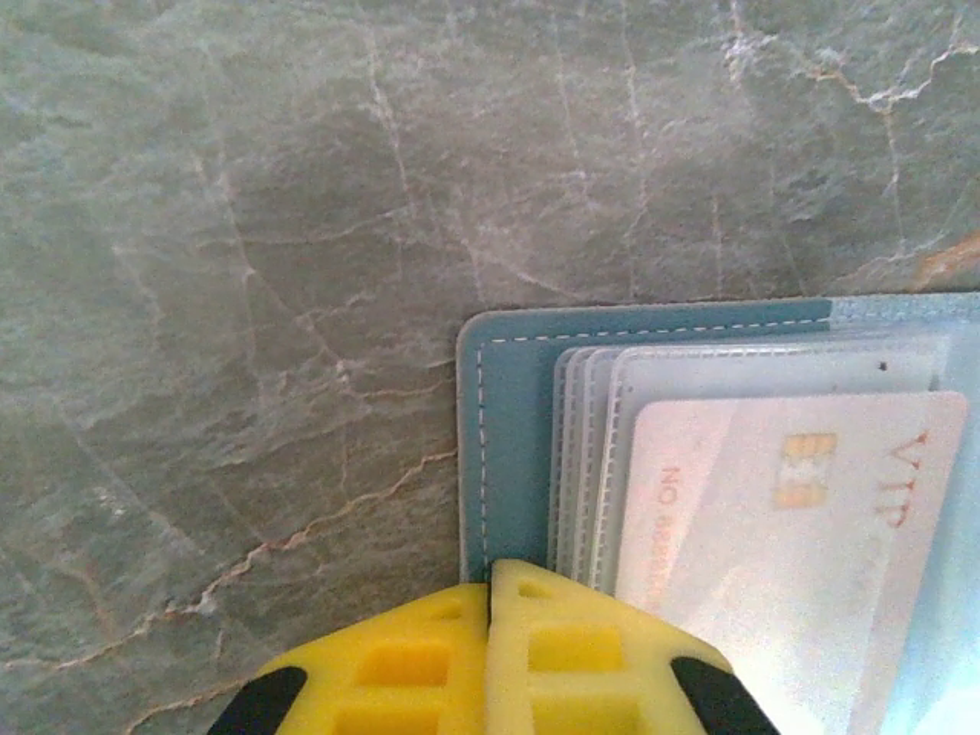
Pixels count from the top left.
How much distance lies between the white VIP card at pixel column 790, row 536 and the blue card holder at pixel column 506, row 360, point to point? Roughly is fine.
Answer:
A straight line from the white VIP card at pixel column 790, row 536 to the blue card holder at pixel column 506, row 360 would be 53mm long.
